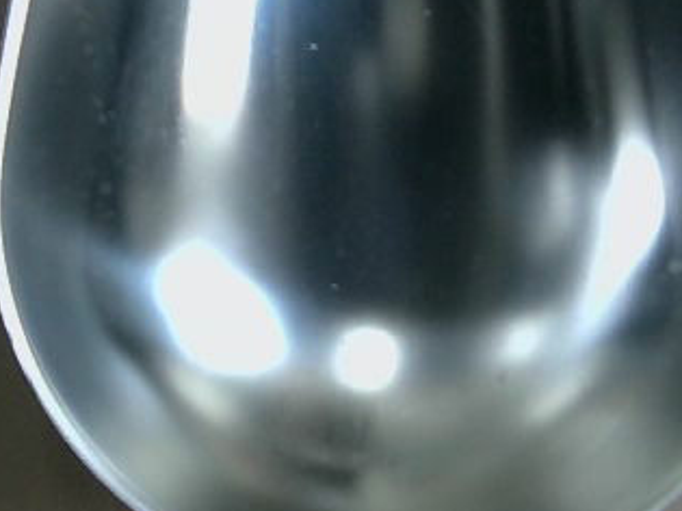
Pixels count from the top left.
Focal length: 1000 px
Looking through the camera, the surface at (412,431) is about 5.2 in away.
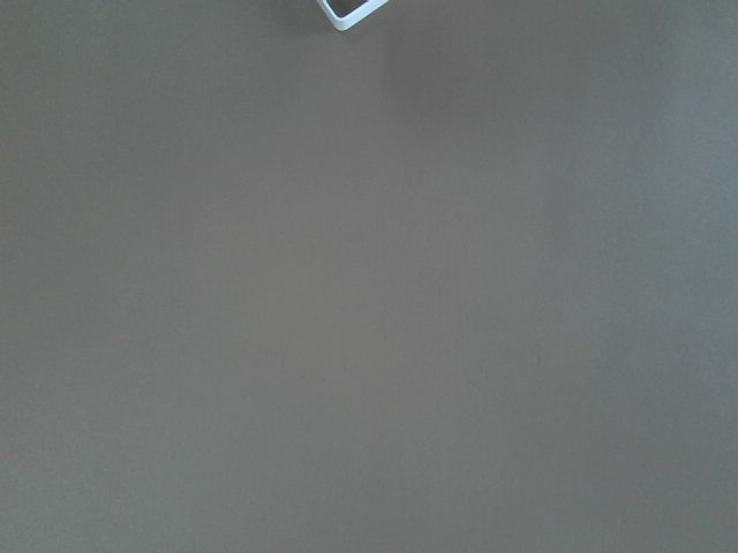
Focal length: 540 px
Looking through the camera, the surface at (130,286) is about 12.9 in away.
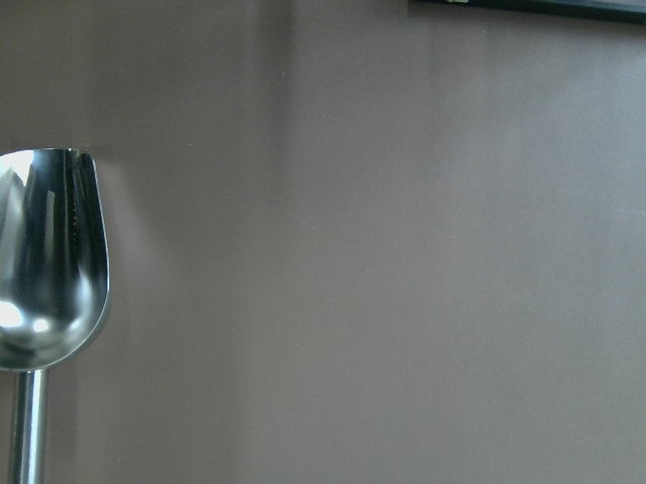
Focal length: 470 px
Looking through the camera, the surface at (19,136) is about 12.7 in away.
